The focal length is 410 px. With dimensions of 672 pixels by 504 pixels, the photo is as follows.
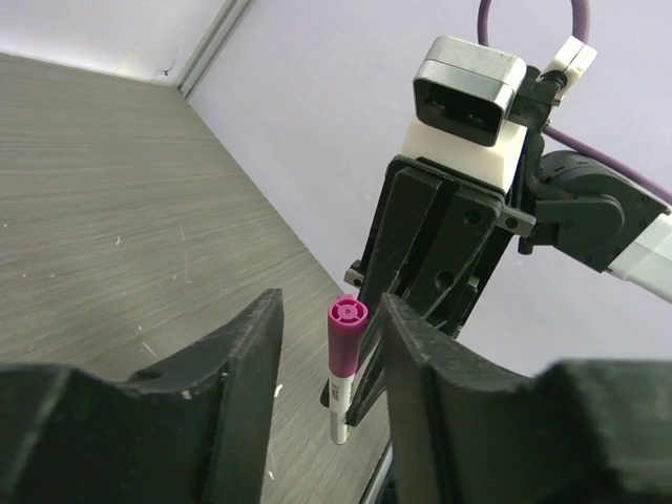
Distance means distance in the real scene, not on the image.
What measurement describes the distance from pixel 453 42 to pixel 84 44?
2.151ft

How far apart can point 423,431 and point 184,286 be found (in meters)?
0.45

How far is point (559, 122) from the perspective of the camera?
1.955 feet

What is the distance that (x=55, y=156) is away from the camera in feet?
1.54

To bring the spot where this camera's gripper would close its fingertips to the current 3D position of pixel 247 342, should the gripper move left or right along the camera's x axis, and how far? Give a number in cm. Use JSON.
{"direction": "left", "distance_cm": 1.8}

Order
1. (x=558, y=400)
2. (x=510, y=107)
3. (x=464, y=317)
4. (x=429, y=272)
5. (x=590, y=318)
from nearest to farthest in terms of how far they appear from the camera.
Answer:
(x=558, y=400) → (x=510, y=107) → (x=429, y=272) → (x=464, y=317) → (x=590, y=318)

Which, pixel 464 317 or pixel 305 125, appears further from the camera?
pixel 305 125

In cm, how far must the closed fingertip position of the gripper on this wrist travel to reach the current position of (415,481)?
7.6

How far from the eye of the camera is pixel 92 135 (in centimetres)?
53.6

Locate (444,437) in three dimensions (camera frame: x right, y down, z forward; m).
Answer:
(0.016, 0.027, 0.061)

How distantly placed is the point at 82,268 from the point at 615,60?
70.7cm

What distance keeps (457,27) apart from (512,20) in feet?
0.26

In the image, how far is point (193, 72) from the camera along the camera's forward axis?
2.636ft

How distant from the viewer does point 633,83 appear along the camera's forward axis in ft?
1.81

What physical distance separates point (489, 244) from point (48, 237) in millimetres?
408

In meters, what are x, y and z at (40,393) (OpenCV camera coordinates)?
(-0.024, 0.011, 0.033)

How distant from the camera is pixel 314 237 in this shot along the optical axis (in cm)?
78.8

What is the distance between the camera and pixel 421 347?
0.09m

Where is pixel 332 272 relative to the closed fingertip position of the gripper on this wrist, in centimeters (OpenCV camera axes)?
(-0.5, 1.7, 60.4)

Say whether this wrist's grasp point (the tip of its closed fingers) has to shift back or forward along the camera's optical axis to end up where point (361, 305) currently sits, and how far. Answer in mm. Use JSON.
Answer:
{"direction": "back", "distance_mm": 20}

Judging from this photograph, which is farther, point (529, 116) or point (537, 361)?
point (537, 361)

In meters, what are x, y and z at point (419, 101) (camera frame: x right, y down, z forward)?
(0.039, -0.071, 0.190)

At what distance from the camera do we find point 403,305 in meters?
0.13

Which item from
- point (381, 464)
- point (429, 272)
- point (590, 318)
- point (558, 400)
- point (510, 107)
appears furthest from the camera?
point (590, 318)

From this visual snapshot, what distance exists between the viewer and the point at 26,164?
0.44m

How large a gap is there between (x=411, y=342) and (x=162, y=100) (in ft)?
2.50

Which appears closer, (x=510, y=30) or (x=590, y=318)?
(x=510, y=30)
